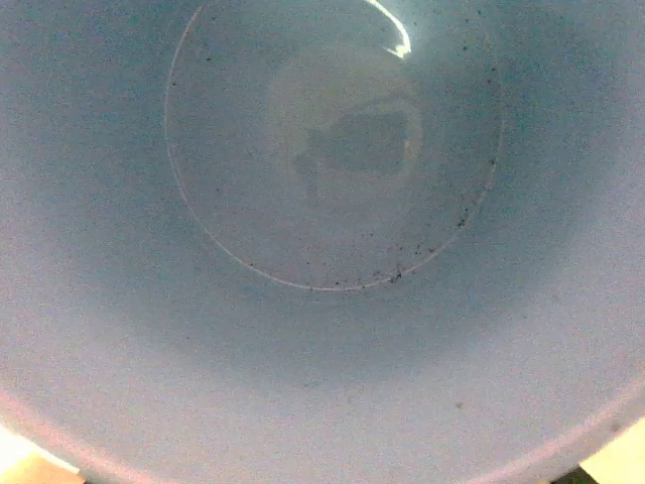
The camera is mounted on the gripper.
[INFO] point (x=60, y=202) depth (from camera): 0.072 m
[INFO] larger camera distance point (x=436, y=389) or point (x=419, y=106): point (x=419, y=106)
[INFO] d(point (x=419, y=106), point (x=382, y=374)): 0.074 m
